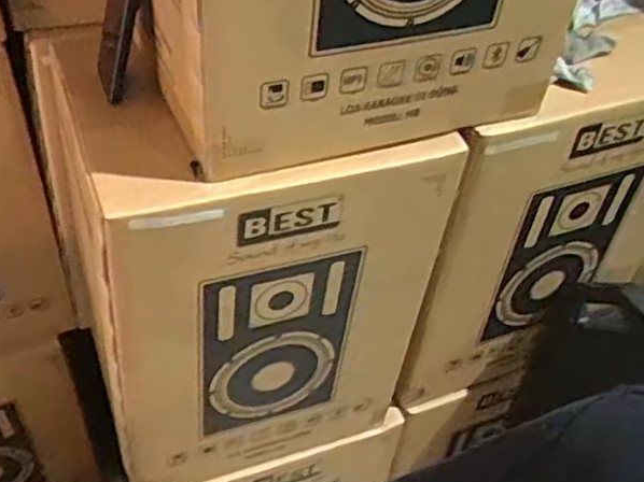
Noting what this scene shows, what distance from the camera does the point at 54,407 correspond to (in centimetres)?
135.1

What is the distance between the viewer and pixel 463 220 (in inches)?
36.88

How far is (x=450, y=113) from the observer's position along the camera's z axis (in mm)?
787

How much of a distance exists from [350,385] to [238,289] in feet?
1.091

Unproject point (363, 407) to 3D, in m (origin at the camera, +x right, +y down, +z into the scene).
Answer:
(0.061, 0.245, 1.098)

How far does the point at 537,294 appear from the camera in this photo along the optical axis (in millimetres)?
1111

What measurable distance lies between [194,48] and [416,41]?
0.212m

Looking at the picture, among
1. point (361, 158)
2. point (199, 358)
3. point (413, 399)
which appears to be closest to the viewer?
point (361, 158)

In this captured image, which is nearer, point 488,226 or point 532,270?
point 488,226

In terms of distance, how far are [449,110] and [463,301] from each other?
367 mm

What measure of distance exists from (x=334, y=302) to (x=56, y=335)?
0.574 meters

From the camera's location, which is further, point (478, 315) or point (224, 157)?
point (478, 315)

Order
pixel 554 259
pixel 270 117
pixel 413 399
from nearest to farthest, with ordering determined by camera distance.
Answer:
pixel 270 117 → pixel 554 259 → pixel 413 399

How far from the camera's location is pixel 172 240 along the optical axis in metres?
0.705

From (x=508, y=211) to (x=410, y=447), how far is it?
1.657 ft

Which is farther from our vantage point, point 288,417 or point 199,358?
point 288,417

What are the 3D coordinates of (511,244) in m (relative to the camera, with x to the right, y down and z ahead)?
(0.252, 0.005, 1.008)

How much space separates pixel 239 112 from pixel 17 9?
1.280ft

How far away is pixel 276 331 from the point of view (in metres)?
0.886

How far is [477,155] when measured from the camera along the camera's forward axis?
831 millimetres

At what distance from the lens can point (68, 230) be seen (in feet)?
3.543

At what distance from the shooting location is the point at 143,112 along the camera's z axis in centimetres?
78.4

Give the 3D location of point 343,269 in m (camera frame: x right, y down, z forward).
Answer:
(0.024, 0.033, 0.850)
